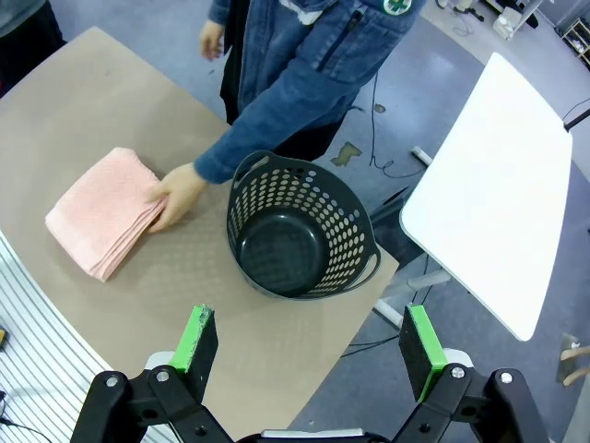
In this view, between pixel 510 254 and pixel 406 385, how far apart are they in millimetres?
1036

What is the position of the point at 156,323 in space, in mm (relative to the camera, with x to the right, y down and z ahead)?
(-285, 195, 622)

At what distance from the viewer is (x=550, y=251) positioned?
945 mm

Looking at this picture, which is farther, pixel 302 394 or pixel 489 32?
pixel 489 32

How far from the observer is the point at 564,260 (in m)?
2.06

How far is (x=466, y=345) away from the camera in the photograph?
1.68 meters

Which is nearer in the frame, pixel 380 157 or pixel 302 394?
pixel 302 394

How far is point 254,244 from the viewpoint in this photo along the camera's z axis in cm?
71.6

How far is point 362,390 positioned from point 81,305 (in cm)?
140.1

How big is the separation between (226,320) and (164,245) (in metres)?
0.20

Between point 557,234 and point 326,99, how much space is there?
1.06 m

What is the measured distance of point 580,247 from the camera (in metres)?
2.16

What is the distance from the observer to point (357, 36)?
434 mm

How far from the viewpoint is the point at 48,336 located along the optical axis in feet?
2.19

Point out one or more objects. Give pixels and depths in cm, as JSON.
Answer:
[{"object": "towel", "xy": [104, 209], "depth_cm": 60.9}, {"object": "white table", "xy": [498, 185], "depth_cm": 95.8}]

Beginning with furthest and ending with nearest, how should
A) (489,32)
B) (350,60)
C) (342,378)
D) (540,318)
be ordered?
(489,32) > (540,318) > (342,378) > (350,60)

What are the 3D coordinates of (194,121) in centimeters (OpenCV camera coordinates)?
(-25.3, -26.5, 77.6)

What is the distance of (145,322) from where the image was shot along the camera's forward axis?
0.62m
